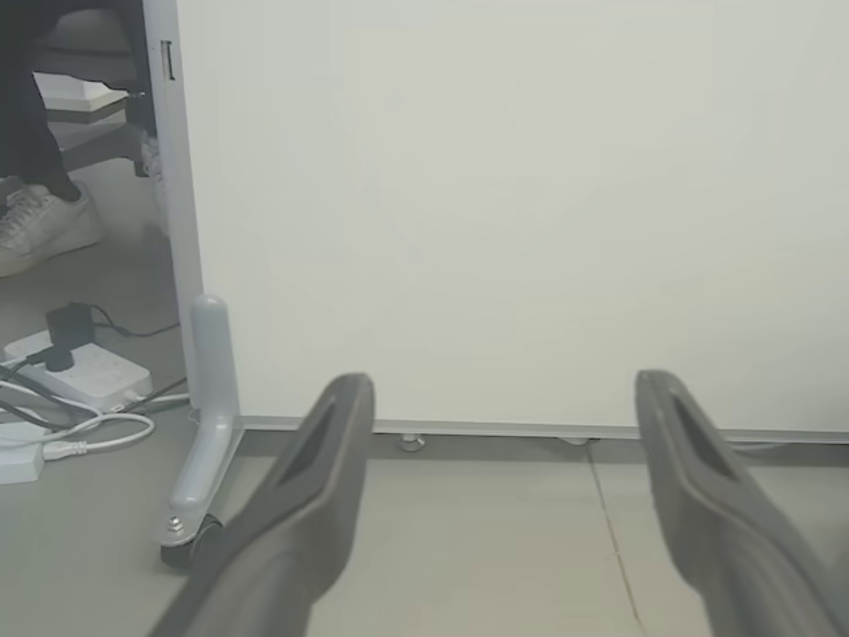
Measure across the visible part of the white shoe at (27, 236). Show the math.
Real size ≈ 13.7 cm
Edge pixels: (12, 195), (37, 261)
Size in the image = √((37 − 12)² + (261 − 195)²) = 71 px
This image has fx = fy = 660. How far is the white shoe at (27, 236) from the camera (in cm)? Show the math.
Distance from the camera = focal length × real size ÷ size in the image = 660 × 13.7 ÷ 71 = 127.4 cm
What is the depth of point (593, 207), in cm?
71.7
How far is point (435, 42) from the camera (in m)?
0.61
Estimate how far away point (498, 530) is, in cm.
77.8
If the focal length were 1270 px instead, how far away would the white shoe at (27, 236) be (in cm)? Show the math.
Distance from the camera = focal length × real size ÷ size in the image = 1270 × 13.7 ÷ 71 = 245.1 cm
